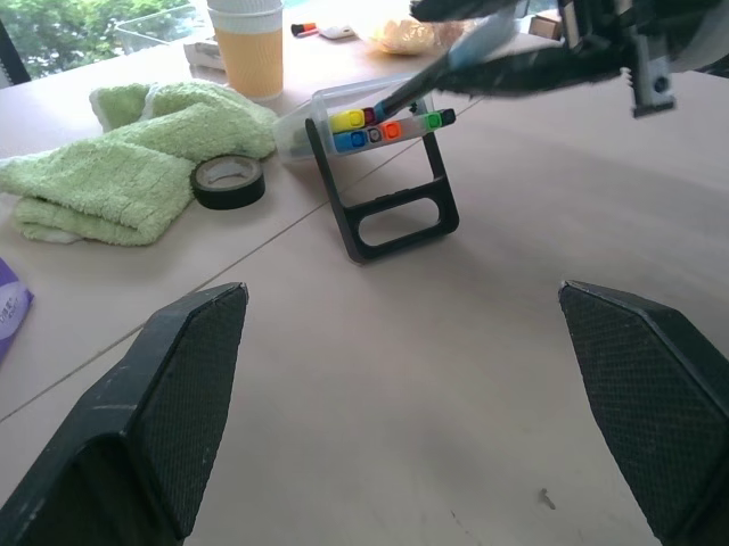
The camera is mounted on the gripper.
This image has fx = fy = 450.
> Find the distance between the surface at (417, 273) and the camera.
roughly 10.8 in
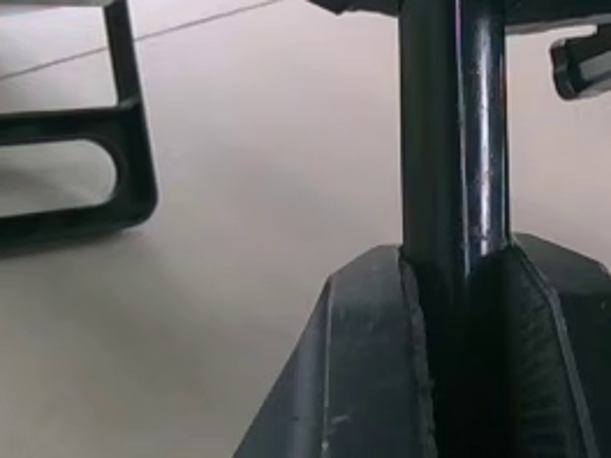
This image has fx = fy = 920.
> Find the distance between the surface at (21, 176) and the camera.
roughly 11.2 in
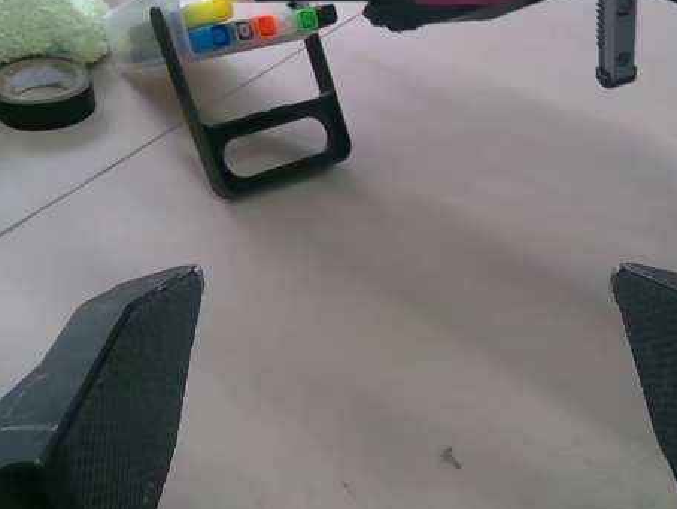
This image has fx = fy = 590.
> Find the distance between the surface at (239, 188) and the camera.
roughly 11.3 in
